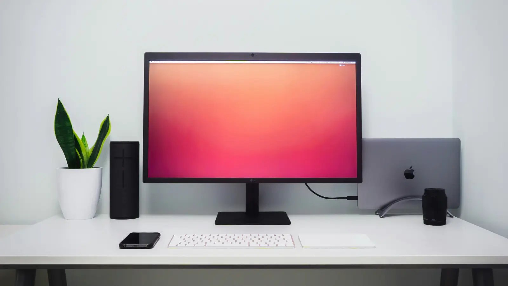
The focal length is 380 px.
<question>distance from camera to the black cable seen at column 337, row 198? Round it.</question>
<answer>The depth is 120 centimeters.</answer>
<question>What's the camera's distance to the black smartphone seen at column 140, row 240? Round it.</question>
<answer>About 86 centimeters.</answer>
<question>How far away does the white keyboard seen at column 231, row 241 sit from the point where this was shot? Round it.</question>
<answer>It's 86 centimeters away.</answer>
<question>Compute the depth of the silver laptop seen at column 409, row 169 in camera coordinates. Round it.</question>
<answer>112 centimeters, roughly.</answer>
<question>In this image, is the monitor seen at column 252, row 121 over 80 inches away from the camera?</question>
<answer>no</answer>
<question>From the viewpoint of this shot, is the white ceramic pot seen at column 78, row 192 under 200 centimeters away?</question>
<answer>yes</answer>
